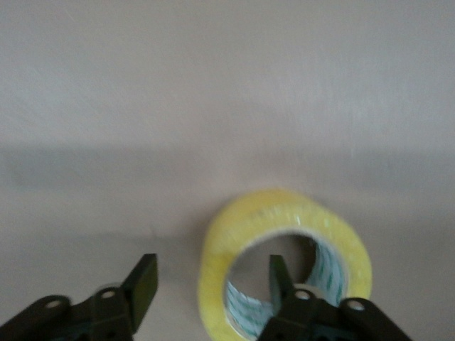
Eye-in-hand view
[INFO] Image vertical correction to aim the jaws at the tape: Up.
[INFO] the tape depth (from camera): 16.3cm.
